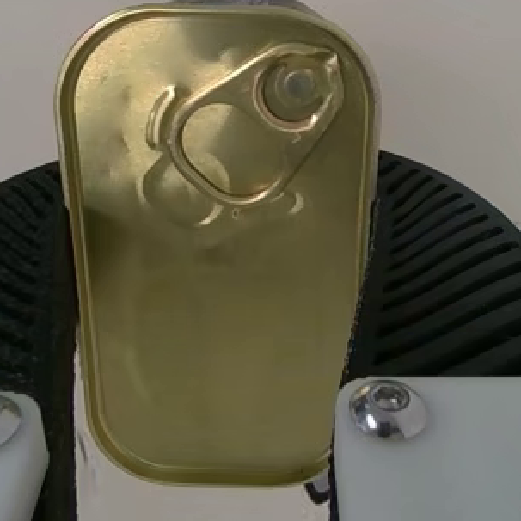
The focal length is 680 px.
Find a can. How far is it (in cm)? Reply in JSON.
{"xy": [217, 119], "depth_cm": 10.5}
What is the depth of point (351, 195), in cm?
10.8
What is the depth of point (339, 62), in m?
0.10
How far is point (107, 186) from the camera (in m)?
0.11
